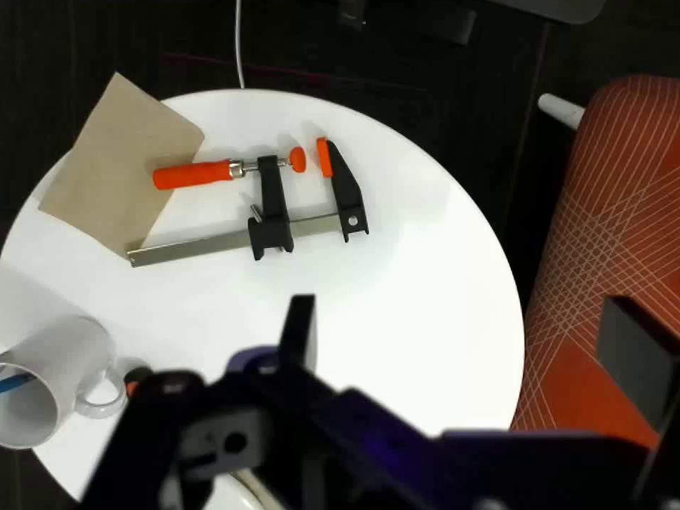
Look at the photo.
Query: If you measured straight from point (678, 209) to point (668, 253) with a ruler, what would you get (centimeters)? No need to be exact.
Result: About 6 cm.
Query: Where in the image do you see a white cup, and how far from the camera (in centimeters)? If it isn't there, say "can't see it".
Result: (73, 353), 54 cm
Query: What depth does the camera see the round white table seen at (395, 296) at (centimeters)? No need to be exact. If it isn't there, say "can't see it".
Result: About 57 cm.
